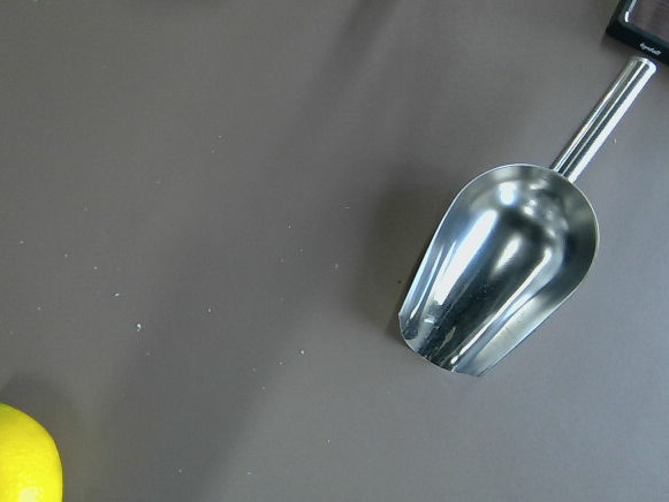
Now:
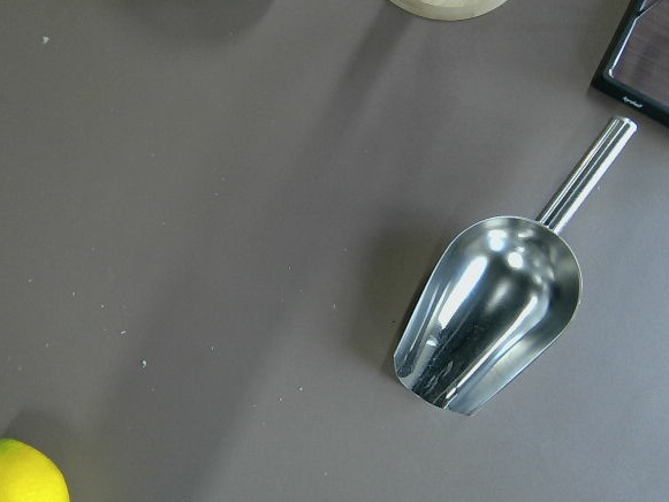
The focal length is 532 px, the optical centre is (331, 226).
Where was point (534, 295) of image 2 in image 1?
[548, 249]
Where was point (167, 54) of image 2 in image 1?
[160, 8]
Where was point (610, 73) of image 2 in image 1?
[626, 18]
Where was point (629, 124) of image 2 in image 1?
[646, 67]
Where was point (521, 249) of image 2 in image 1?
[532, 202]
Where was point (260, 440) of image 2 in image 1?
[260, 405]
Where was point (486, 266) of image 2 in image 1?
[495, 221]
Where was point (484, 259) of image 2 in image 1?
[493, 214]
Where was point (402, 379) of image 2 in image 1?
[408, 341]
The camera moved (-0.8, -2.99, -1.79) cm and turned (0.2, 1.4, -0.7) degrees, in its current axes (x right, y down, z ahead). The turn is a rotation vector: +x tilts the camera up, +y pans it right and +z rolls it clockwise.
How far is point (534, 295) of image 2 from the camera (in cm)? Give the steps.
Same point in image 1: (548, 249)
Lens distortion: small
With the camera's turn undone = (548, 249) rotated by (-0.2, -1.4, 0.7) degrees = (533, 253)
Shift in y = 253 - 295 = -42 px
Pixels from centre = 253 - 226 = 27 px
Depth = (focal length × move down - pixels from centre × move ahead) / shift = (532 × (-2.99) - 27 × (-1.79)) / (-42) = (-1590.68 - (-48.33)) / (-42) = -1542.35 / (-42) = 36.7 cm
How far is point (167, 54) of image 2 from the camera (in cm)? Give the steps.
Same point in image 1: (160, 8)
Lens distortion: small
With the camera's turn undone = (160, 8) rotated by (-0.2, -1.4, 0.7) degrees = (148, 6)
Shift in y = 6 - 54 = -48 px
Pixels from centre = 6 - 226 = -220 px
Depth = (focal length × move down - pixels from centre × move ahead) / shift = (532 × (-2.99) - (-220) × (-1.79)) / (-48) = (-1590.68 - 393.8) / (-48) = -1984.48 / (-48) = 41.3 cm
